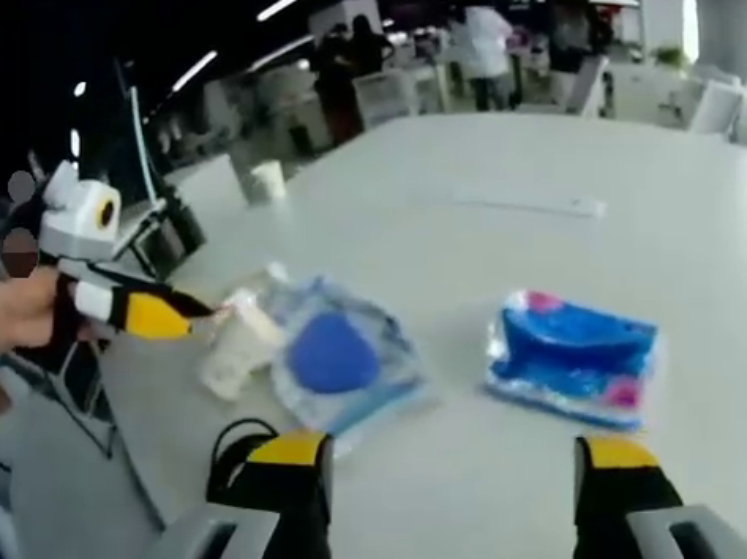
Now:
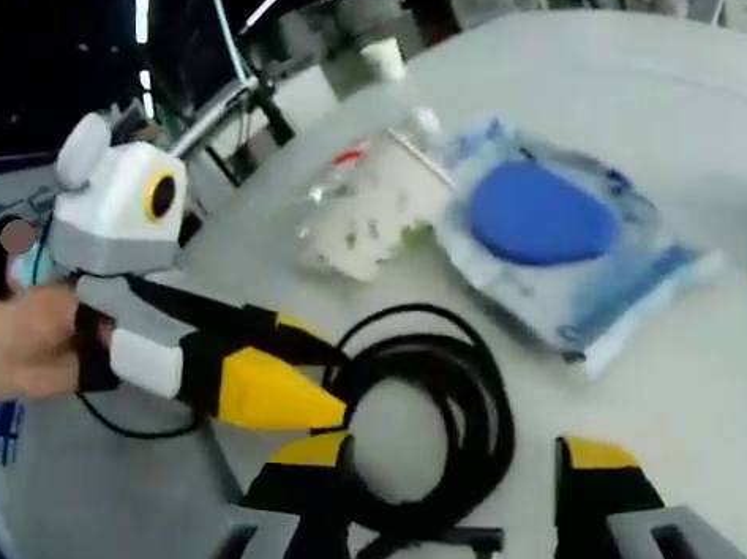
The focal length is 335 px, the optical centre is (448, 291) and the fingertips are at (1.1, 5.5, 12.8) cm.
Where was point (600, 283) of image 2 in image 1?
[355, 406]
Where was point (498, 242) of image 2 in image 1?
[304, 378]
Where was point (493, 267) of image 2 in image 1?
[298, 396]
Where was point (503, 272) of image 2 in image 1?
[302, 400]
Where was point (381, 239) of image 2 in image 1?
[240, 374]
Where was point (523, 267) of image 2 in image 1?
[316, 395]
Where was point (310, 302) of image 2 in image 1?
[203, 412]
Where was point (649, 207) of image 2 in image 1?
[402, 349]
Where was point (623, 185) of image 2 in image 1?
[392, 330]
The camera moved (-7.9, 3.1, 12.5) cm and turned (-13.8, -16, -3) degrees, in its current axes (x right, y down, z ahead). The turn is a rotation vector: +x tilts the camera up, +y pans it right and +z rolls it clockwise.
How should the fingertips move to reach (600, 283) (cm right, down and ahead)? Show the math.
Match in image 1: (355, 406)
Lens distortion: too large to triangulate
Estimated depth ≈ 15.5 cm
Right of the camera ≈ 7.6 cm
Down from the camera ≈ -0.4 cm
Offset = (right, down, depth) - fingertips = (7.6, -0.4, 15.5) - (1.1, 5.5, 12.8) = (6.5, -5.9, 2.7) cm
Is that point where the fingertips would close? no
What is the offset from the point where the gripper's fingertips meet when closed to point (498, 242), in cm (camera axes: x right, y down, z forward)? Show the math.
Match in image 1: (304, 378)
Lens distortion: too large to triangulate
Estimated depth ≈ 19.0 cm
Right of the camera = (x - centre x) * depth / focal length = (498 - 448) * 19.0 / 335 = 2.8 cm
Down from the camera = (y - centre y) * depth / focal length = (242 - 291) * 19.0 / 335 = -2.8 cm
Offset = (right, down, depth) - fingertips = (2.8, -2.8, 19.0) - (1.1, 5.5, 12.8) = (1.7, -8.3, 6.2) cm
Is that point where the fingertips would close? no
